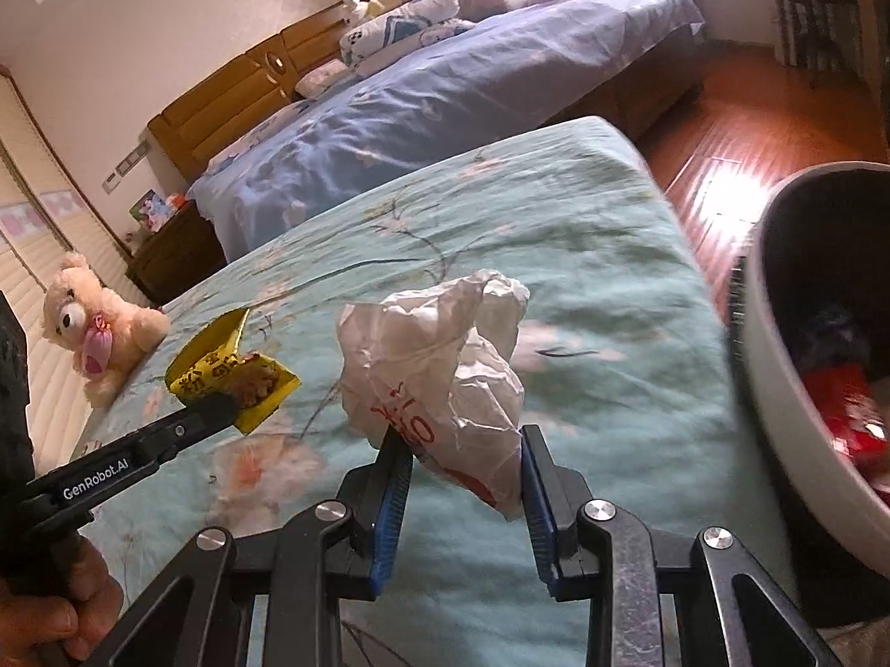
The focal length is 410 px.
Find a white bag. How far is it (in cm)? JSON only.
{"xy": [427, 370], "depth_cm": 9.8}
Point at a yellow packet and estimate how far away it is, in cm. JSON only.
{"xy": [211, 364], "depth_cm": 17.5}
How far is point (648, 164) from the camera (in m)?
1.095
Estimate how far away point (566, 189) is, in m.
0.262
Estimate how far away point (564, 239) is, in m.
0.229
